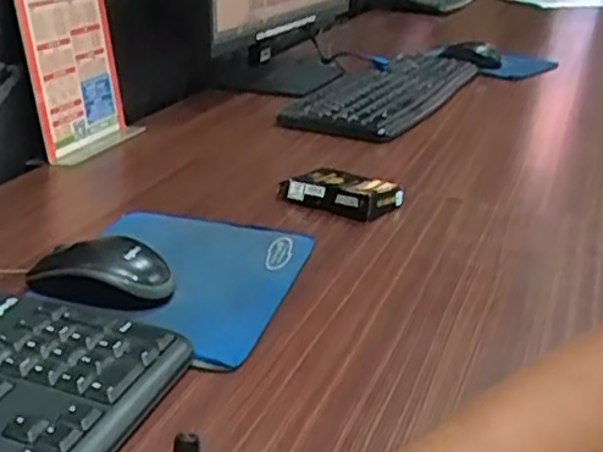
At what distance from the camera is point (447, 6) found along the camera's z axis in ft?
6.850

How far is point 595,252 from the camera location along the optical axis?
25.92 inches

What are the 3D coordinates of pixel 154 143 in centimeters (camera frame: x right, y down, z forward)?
(-16.9, -9.4, 88.5)

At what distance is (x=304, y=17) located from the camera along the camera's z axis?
4.094 feet

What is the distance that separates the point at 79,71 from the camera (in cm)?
85.4

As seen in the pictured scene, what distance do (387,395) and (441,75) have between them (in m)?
0.858

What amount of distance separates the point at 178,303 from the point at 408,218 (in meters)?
0.269

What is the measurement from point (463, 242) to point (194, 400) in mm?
329

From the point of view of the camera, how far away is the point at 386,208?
27.95 inches

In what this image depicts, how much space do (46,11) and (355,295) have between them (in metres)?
0.455

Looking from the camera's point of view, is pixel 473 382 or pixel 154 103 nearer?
pixel 473 382

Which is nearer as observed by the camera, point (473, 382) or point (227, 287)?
point (473, 382)

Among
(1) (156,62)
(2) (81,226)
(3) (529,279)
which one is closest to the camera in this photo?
(3) (529,279)

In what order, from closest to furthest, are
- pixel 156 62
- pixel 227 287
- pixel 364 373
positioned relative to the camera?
pixel 364 373 < pixel 227 287 < pixel 156 62

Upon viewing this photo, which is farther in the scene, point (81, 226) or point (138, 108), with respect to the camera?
point (138, 108)

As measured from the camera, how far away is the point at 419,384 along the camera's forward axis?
18.35 inches

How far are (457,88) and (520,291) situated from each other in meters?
0.675

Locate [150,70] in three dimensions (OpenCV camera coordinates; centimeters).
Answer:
(-20.2, -20.7, 103.8)

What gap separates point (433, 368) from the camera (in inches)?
18.97

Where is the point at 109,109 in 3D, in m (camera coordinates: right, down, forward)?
(-0.227, -0.137, 0.908)

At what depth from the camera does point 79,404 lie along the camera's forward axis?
0.399 meters

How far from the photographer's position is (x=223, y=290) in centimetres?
55.2

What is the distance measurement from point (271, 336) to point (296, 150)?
446 millimetres
